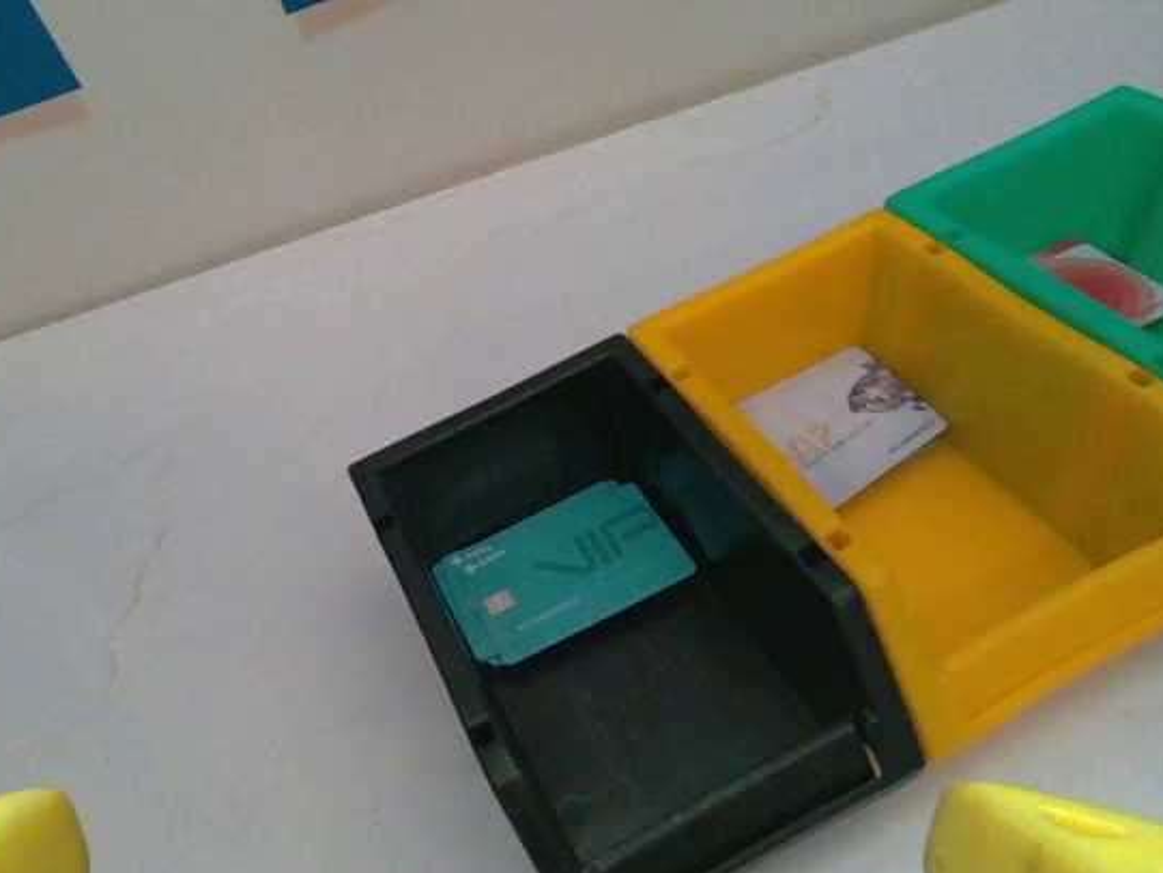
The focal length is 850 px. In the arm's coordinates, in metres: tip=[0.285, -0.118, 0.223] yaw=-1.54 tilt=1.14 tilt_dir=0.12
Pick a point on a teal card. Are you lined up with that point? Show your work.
Teal card: pixel (523, 590)
Spot straight below the gripper: below the picture
Offset right in the picture ≈ -0.028 m
Offset up in the picture ≈ 0.163 m
Picture right, in the arm's axes = (cos(yaw), sin(yaw)) = (cos(-1.54), sin(-1.54)) = (0.031, -1.000)
Picture up, in the arm's axes = (-sin(yaw), cos(yaw)) = (1.000, 0.031)
Move = offset right · picture right + offset up · picture up = -0.028 · (0.031, -1.000) + 0.163 · (1.000, 0.031) = (0.162, 0.033) m
New position = tip + move = (0.285, -0.118) + (0.162, 0.033) = (0.447, -0.085) m
Distance to move = √(0.162² + 0.033²) = 0.165 m
Lined up (within 0.02 m)? 0.165 ≥ 0.02, so no
